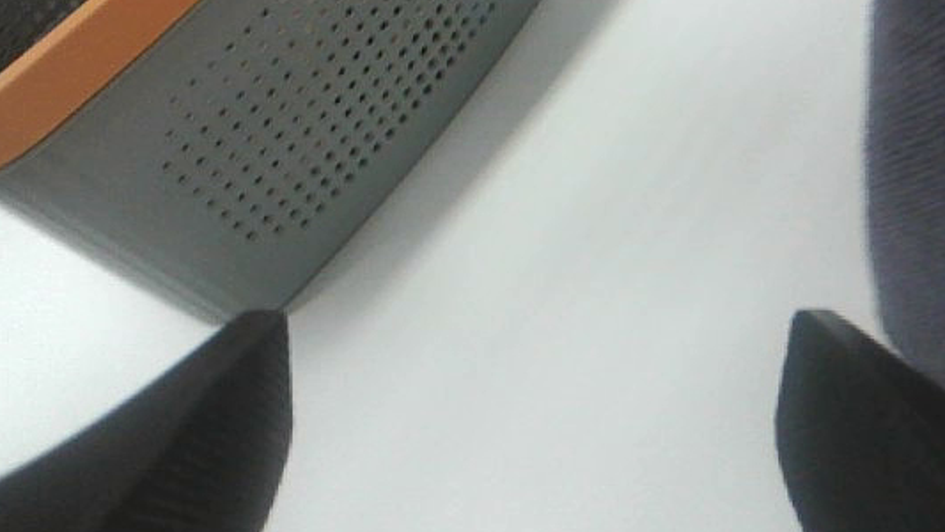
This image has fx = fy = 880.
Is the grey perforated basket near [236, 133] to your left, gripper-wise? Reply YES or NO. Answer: YES
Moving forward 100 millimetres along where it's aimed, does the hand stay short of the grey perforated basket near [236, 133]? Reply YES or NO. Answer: YES
